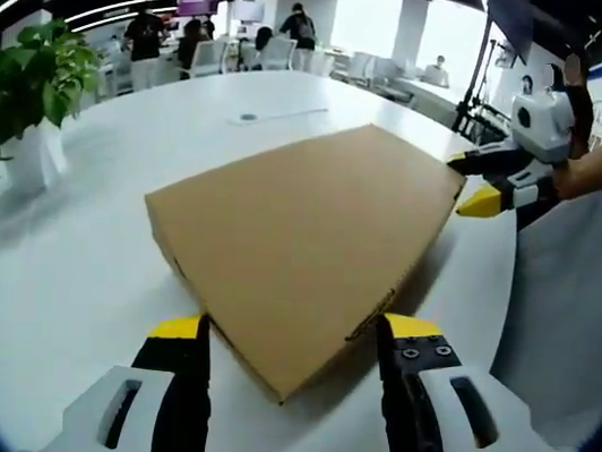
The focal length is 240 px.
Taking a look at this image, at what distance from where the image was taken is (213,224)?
0.129m

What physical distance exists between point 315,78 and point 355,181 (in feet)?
3.311

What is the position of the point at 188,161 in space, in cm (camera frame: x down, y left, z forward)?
(-10.1, 18.0, 34.3)

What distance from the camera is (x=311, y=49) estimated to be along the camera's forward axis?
2.771 metres

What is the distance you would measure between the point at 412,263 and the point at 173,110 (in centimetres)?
63.4

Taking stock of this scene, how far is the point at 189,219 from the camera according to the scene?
0.130 metres

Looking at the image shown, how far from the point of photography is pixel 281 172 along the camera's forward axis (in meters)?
0.172

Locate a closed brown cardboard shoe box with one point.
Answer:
(299,230)

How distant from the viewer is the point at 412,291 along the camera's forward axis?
229 mm

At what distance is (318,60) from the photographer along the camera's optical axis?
3.201 meters

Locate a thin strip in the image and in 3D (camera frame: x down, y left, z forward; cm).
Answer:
(299,114), at (-27.1, 0.3, 54.4)

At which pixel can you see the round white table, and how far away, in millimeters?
[96,270], 184 millimeters

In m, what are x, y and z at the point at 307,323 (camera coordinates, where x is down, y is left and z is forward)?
(0.043, -0.003, 0.100)

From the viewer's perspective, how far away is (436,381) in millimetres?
57

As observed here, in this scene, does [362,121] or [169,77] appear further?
[169,77]

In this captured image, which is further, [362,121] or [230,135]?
[362,121]

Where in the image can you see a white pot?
(36, 156)

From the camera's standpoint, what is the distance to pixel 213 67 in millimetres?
2146

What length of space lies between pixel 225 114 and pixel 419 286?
1.702 feet

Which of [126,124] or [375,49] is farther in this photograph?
[375,49]
